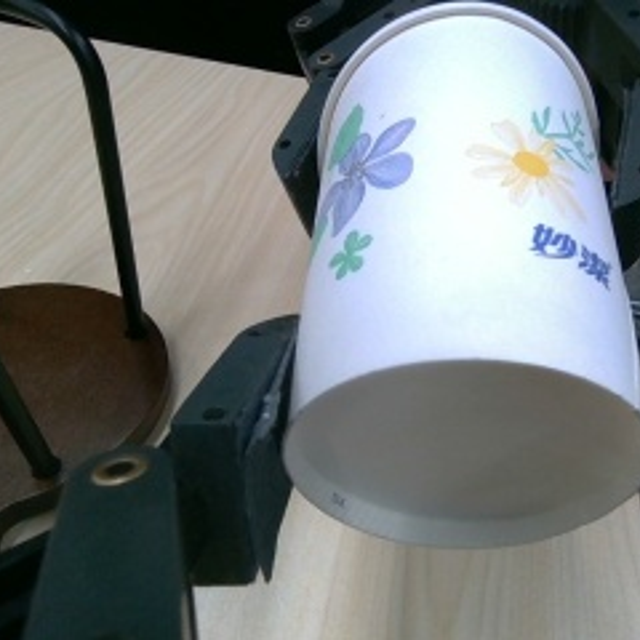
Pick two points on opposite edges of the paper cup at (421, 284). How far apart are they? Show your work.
Physical span ≈ 4.3 cm
Edge pixels: (305, 305), (615, 249)
Apparent span = √((615 − 305)² + (305 − 249)²) = 315 px
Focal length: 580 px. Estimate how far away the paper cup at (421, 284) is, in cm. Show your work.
Distance = focal length × physical span ÷ apparent span = 580 × 4.3 ÷ 315 = 7.9 cm
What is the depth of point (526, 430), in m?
0.071
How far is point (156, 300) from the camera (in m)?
0.263
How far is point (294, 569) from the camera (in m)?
0.182
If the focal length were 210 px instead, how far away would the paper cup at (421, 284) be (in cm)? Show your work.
Distance = focal length × physical span ÷ apparent span = 210 × 4.3 ÷ 315 = 2.9 cm
